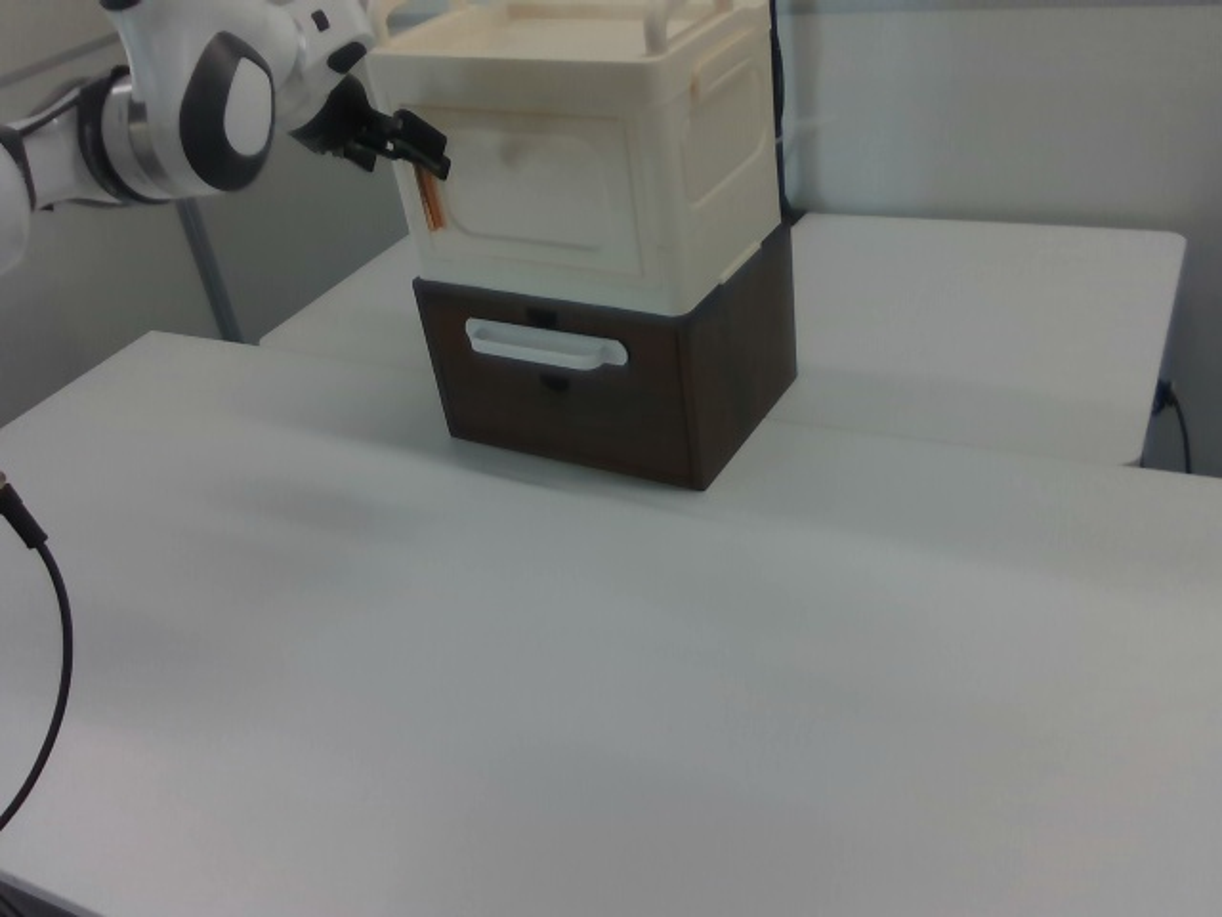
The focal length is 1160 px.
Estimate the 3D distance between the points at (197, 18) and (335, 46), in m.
0.125
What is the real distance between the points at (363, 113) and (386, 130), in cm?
2.7
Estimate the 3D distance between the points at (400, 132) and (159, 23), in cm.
24.2
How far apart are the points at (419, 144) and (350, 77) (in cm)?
8.1
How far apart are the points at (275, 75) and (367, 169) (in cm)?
23.6
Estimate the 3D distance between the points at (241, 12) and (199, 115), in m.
0.097
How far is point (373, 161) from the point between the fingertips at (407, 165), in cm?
4.2
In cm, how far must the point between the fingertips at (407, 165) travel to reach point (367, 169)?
4.4
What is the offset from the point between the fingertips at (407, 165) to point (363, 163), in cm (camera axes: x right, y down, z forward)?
-4.5, -0.3, 0.5
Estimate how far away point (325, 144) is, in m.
1.022
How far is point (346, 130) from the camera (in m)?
1.017
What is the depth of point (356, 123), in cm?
101.9
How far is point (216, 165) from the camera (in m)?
0.860
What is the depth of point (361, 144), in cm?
105.7
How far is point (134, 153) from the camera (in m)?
0.863
